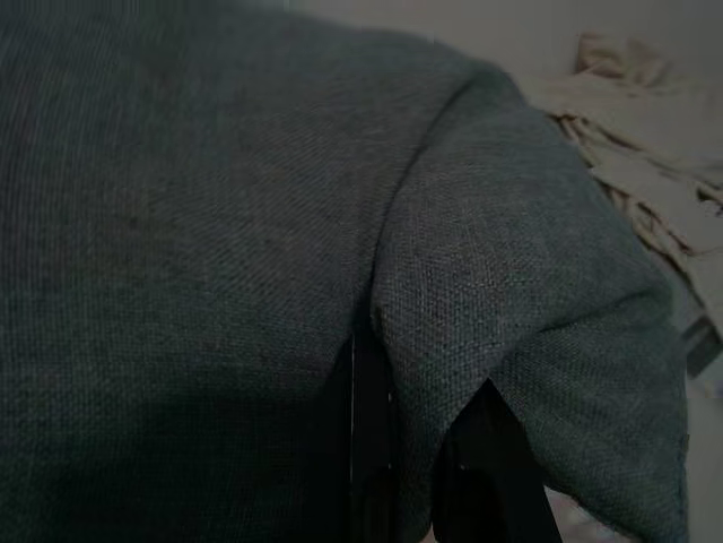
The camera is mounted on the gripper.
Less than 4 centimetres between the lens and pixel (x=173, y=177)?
no
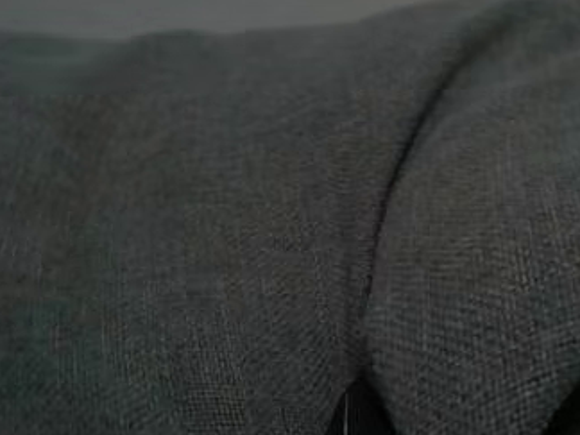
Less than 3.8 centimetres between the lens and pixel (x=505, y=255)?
no
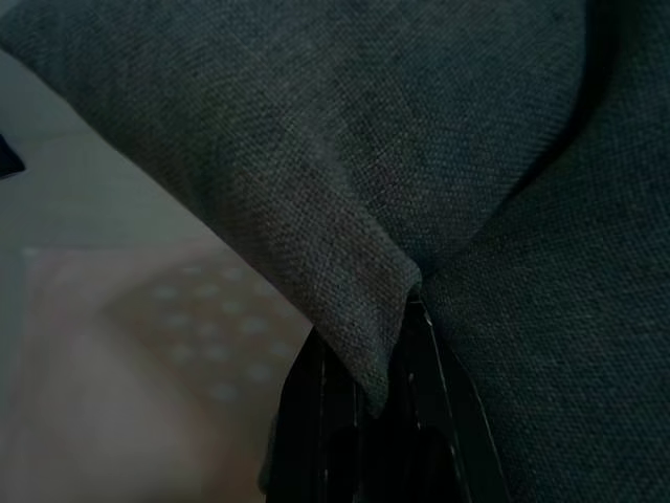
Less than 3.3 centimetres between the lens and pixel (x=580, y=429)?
no
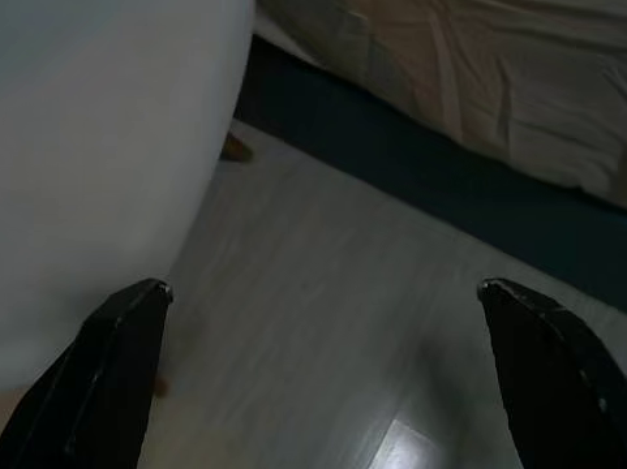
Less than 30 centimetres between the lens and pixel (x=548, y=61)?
no
